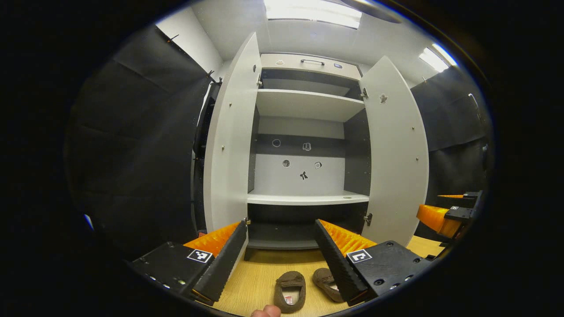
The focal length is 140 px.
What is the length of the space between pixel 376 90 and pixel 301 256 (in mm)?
806

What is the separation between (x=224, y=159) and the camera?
0.239 m

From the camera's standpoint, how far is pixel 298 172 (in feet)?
2.396

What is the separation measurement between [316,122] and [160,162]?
0.933 meters

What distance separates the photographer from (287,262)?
416 millimetres

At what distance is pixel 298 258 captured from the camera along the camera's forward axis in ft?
1.471

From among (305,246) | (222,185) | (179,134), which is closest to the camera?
(222,185)

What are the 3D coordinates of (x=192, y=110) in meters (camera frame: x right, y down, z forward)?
(-0.666, -0.422, 0.843)

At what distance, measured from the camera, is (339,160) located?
734 mm

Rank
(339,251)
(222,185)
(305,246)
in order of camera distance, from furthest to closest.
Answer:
(305,246) → (222,185) → (339,251)

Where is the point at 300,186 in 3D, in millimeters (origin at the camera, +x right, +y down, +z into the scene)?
(101, 154, 726)

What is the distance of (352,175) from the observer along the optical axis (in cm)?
62.3

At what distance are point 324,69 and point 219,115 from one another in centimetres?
55.9

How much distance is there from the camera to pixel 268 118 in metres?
0.748

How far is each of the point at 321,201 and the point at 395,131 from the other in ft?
1.125

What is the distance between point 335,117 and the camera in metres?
0.682

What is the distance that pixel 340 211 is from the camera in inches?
25.93

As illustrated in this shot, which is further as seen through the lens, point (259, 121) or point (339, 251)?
point (259, 121)

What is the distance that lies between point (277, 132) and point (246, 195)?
1.454 feet

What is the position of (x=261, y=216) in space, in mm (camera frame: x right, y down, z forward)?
(-104, 321, 653)

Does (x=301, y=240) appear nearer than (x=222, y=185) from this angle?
No

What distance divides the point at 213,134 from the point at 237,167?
0.148 meters

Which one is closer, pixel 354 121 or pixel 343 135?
pixel 354 121
